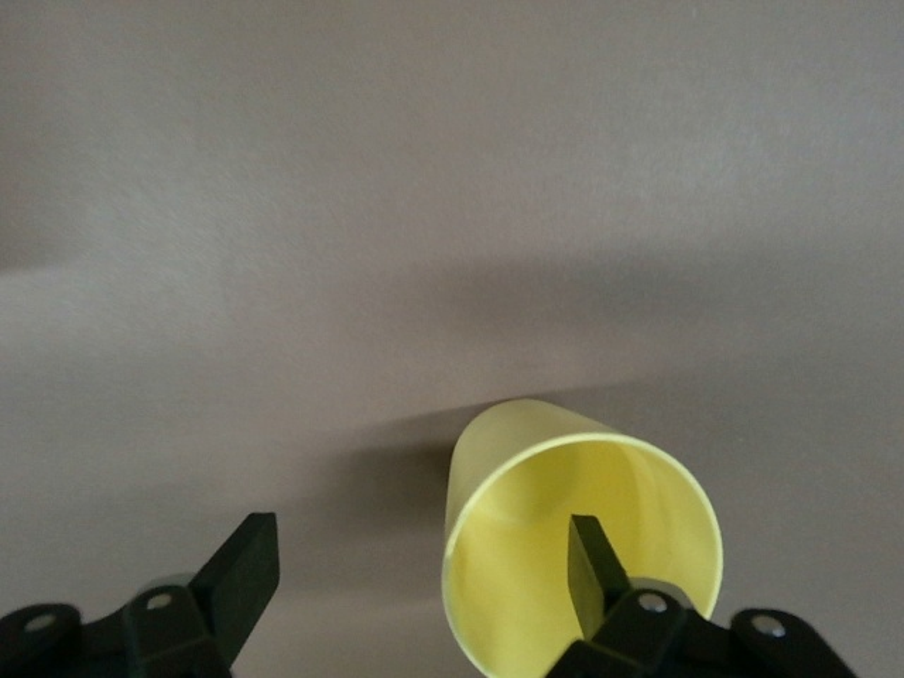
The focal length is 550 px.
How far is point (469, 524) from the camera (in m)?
0.203
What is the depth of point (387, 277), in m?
0.200
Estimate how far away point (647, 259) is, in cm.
20.8
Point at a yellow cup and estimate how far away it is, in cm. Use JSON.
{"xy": [531, 490], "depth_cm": 21.5}
